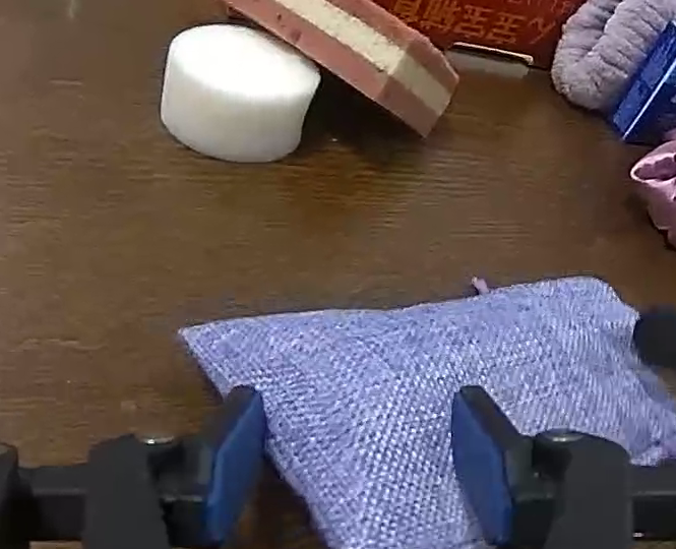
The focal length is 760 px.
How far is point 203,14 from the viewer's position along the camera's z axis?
0.378 m

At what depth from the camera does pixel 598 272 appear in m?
0.304

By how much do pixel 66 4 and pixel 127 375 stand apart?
234 mm

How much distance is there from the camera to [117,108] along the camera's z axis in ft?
0.964

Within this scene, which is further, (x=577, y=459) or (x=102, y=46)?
(x=102, y=46)

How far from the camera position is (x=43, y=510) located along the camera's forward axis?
95 mm

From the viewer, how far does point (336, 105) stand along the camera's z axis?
13.52 inches

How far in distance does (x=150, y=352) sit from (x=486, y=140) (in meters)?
0.212

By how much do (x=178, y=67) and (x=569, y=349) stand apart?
0.177m

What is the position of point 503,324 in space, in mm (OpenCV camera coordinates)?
(45, 14, 206)

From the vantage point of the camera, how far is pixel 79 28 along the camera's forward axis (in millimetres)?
335

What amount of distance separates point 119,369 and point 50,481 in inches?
4.23

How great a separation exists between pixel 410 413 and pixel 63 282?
114 mm

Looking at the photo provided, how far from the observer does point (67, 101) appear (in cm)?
28.8

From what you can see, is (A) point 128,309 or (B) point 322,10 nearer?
(A) point 128,309

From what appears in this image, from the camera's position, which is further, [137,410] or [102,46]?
[102,46]

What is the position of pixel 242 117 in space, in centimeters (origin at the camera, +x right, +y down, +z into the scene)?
(-3.6, -5.8, 27.8)

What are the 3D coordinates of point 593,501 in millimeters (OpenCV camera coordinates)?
(30, 28, 85)

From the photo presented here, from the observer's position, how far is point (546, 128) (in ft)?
1.278

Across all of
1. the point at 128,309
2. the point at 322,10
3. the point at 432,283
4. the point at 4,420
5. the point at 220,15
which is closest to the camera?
the point at 4,420

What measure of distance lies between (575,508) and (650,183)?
284 millimetres

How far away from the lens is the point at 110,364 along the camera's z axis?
8.03 inches

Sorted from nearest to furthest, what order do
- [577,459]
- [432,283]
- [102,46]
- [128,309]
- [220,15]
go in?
[577,459], [128,309], [432,283], [102,46], [220,15]
